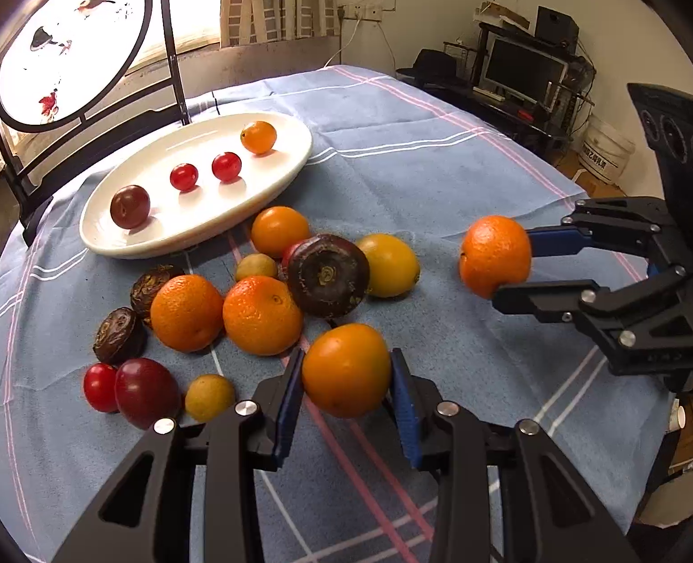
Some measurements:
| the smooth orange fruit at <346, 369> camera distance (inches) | 3.9 |
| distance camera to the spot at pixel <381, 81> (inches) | 18.8 |
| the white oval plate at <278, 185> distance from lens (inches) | 7.3 |
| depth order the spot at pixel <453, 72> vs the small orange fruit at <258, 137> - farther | spot at pixel <453, 72> |
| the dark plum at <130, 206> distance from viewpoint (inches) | 7.0 |
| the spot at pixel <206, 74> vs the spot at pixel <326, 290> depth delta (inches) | 23.8 |
